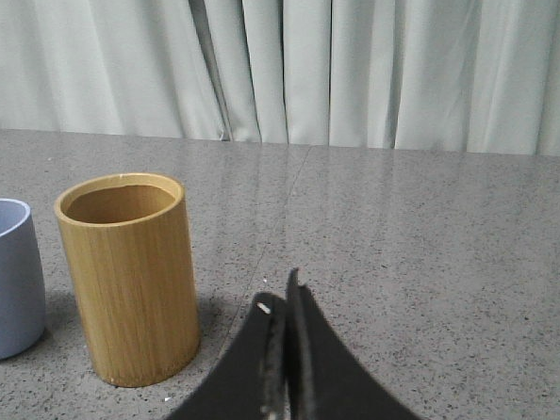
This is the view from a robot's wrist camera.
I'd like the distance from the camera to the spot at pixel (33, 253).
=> 34.9 centimetres.
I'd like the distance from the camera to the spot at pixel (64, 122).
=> 88.4 centimetres.
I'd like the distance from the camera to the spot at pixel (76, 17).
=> 79.0 centimetres.
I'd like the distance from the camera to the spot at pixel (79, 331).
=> 38.3 centimetres.
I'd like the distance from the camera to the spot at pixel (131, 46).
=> 78.3 centimetres.
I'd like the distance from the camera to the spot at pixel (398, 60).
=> 73.0 centimetres.
